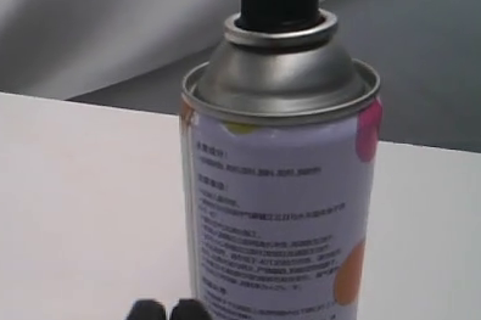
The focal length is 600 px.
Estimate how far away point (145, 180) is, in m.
0.41
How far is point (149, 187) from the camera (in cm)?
40.2
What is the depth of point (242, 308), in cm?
18.9
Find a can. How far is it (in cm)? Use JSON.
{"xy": [283, 110], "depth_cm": 16.0}
